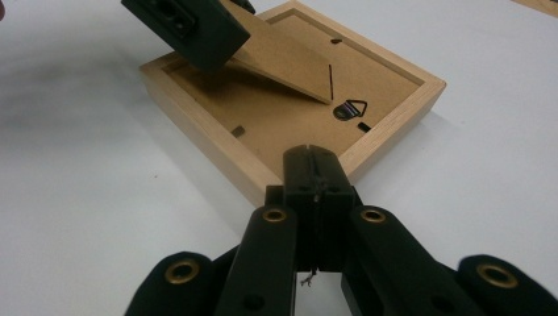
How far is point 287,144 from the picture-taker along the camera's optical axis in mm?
135

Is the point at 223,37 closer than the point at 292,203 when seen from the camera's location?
No

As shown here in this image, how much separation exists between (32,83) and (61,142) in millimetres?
63

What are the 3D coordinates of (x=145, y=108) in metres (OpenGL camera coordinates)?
(-0.083, 0.031, -0.179)

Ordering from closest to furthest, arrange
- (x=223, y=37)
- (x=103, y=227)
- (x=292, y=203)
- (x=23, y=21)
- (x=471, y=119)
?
(x=292, y=203) → (x=223, y=37) → (x=103, y=227) → (x=471, y=119) → (x=23, y=21)

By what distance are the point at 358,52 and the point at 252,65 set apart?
0.273 feet

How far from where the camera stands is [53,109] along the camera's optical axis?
175mm

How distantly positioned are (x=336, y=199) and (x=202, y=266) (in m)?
0.036

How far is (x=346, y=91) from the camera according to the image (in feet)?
0.512

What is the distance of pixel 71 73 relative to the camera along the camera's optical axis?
0.640ft

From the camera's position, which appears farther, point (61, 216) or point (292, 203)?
point (61, 216)

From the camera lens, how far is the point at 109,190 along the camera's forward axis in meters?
0.145

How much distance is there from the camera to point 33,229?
131 millimetres

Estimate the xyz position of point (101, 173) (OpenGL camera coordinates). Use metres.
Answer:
(-0.093, -0.008, -0.150)

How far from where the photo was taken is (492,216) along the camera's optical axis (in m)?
0.145

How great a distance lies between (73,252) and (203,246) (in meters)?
0.057

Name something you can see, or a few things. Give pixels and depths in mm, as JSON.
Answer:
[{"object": "backing", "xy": [283, 62], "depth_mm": 142}]

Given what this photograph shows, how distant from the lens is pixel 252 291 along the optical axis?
0.049 m
